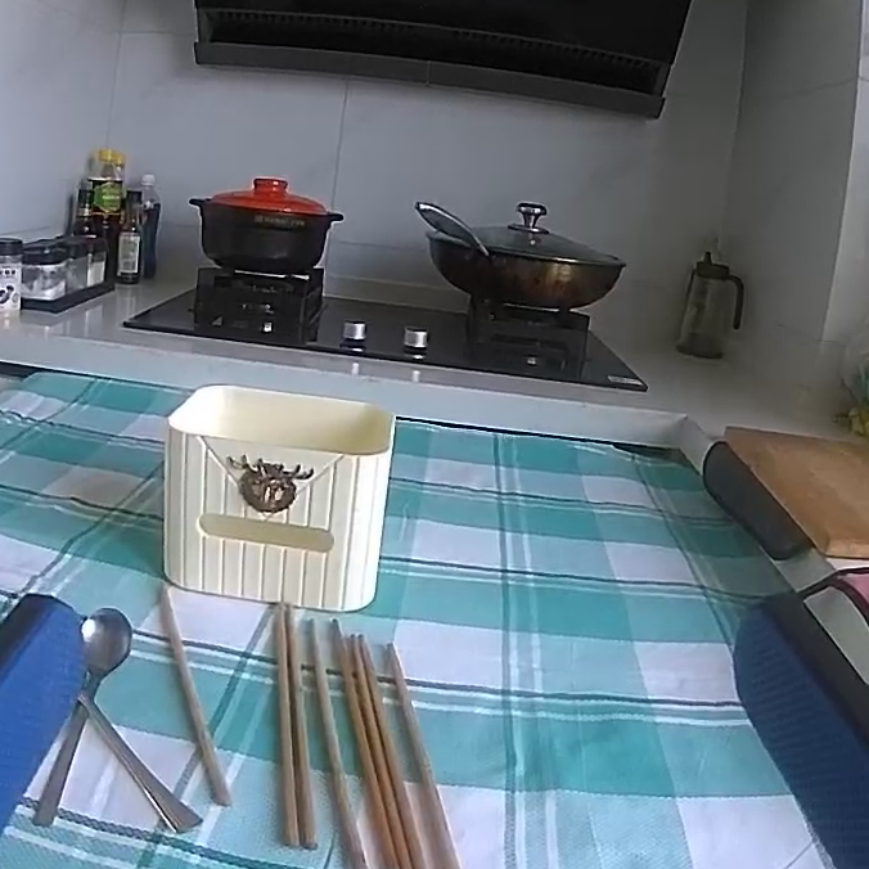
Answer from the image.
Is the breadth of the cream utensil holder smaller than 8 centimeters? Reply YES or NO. NO
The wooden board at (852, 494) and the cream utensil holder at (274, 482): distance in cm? 54.7 centimeters
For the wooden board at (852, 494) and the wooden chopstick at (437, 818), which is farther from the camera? the wooden board
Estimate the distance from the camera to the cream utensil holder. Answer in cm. 53.1 centimeters
